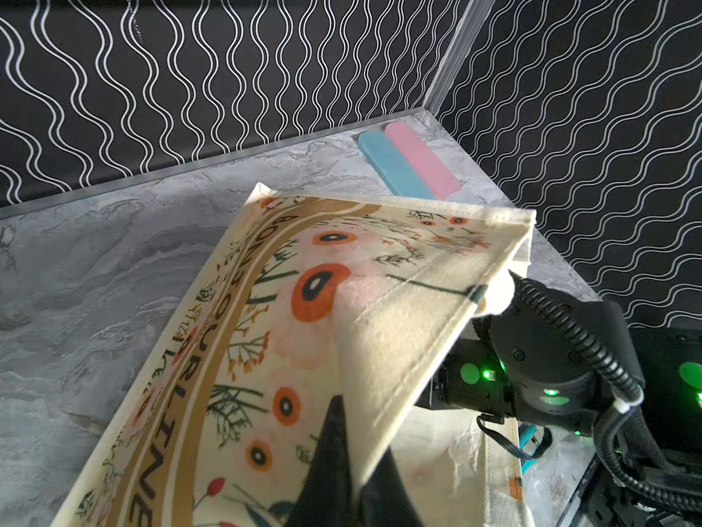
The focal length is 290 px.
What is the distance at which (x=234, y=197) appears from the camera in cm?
50.3

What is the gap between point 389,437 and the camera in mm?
74

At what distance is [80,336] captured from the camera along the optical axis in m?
0.36

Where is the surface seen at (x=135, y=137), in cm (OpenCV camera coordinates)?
(-33.2, -18.3, 45.4)

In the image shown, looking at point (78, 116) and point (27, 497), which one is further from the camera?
point (78, 116)

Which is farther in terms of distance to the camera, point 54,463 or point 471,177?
point 471,177

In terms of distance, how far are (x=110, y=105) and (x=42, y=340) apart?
0.962 ft

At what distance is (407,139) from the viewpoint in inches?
26.46

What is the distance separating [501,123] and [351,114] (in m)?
0.36

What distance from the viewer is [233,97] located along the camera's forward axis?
0.49 metres

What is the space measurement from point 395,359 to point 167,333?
381 millimetres

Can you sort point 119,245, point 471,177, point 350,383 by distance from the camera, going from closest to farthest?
point 350,383 → point 119,245 → point 471,177

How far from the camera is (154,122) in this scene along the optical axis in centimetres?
45.2

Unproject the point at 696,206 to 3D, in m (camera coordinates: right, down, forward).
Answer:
(0.571, -0.089, 0.469)

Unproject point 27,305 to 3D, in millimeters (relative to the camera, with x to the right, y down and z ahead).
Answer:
(-388, 47, 365)

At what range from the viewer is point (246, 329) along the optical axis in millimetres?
170

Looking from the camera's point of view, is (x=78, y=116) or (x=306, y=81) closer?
(x=78, y=116)

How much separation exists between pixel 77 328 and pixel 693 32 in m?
0.92

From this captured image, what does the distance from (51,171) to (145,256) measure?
0.18 m

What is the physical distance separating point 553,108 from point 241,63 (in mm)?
608

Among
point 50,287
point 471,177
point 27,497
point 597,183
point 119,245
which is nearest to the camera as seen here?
point 27,497

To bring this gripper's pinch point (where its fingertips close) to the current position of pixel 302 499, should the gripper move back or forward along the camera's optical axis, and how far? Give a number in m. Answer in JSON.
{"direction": "back", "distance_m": 0.033}

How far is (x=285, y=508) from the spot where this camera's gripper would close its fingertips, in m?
0.04

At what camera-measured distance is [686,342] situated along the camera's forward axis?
167 millimetres

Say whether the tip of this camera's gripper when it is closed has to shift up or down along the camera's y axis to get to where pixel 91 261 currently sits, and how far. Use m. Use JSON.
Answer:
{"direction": "up", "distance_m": 0.048}

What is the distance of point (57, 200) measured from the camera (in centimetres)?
43.2

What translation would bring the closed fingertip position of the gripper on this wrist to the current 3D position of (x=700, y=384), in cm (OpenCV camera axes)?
(18.1, 1.3, 5.5)
